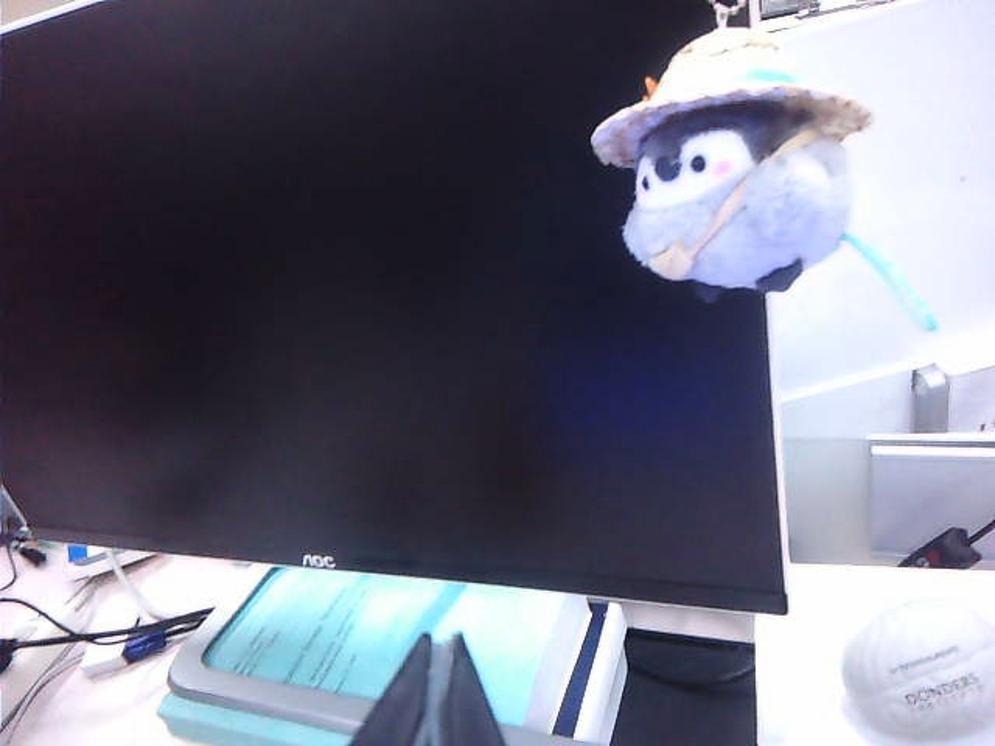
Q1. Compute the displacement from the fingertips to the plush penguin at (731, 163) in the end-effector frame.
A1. 63 mm right; 32 mm up; 120 mm forward

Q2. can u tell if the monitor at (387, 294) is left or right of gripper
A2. left

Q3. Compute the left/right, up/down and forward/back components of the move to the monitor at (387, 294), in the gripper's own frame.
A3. 48 mm left; 52 mm down; 219 mm forward

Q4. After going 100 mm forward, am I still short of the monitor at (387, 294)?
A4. yes

